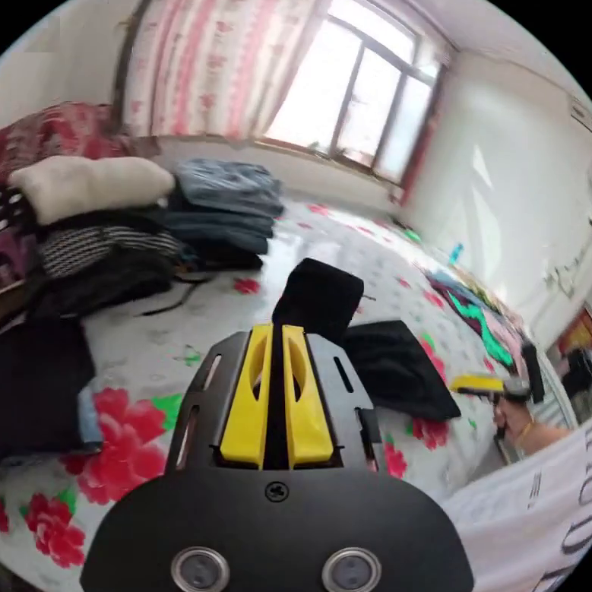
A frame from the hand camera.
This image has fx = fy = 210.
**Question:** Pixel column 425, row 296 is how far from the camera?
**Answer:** It's about 37.7in away.

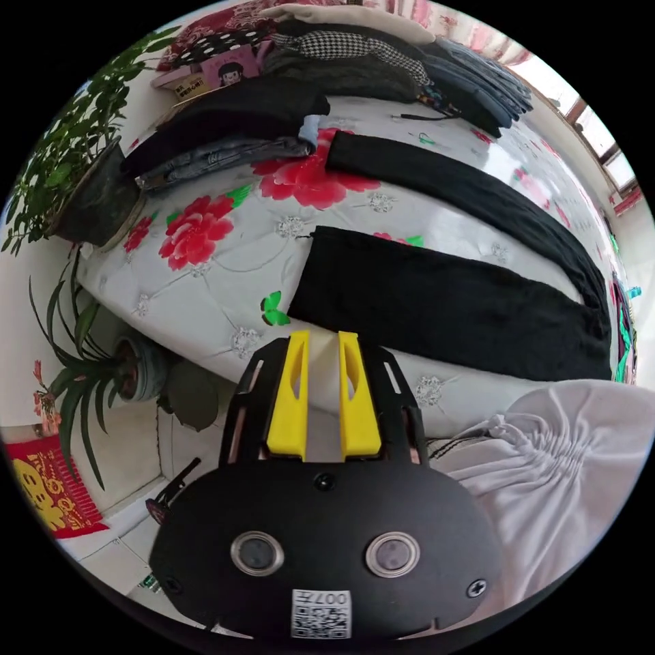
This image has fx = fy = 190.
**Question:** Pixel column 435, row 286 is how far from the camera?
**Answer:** It's about 7.5in away.

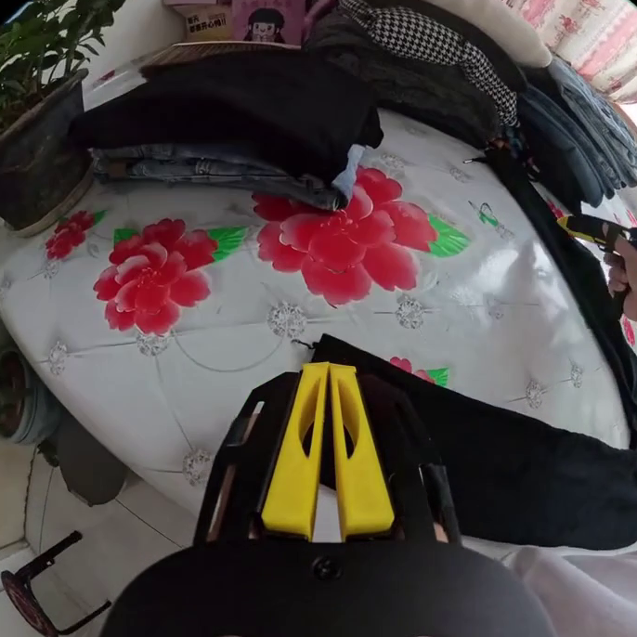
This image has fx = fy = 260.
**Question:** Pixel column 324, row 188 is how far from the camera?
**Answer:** It's about 10.2in away.

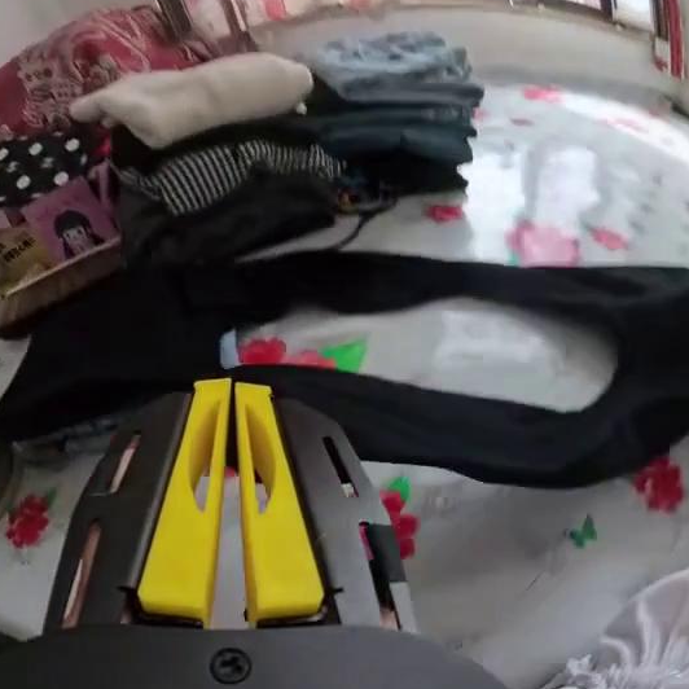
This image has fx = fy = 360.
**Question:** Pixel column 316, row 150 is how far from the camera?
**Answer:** It's about 24.1in away.

